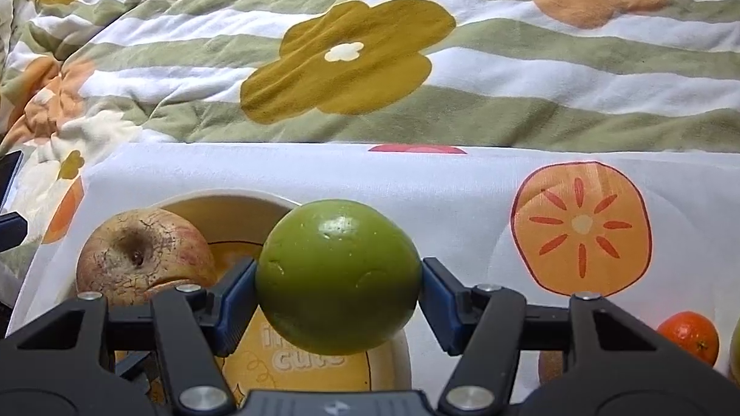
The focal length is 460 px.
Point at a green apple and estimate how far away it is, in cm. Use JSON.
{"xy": [338, 278], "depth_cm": 11.8}
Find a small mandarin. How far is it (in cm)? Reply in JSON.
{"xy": [691, 336], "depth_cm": 14.3}
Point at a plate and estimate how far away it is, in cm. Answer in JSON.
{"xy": [402, 364], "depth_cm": 16.8}
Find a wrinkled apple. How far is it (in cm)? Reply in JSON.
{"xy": [143, 254], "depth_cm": 19.3}
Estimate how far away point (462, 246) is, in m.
0.228
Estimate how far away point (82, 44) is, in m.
0.847
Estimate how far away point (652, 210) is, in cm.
20.9
